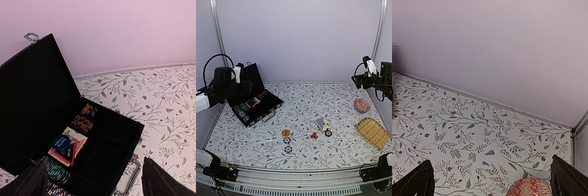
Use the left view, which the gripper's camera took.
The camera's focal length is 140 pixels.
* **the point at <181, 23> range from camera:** 44.3 centimeters
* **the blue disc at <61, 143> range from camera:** 32.3 centimeters
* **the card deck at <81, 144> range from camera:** 33.5 centimeters
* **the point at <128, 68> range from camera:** 56.8 centimeters
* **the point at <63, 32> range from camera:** 38.8 centimeters
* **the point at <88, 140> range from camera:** 34.6 centimeters
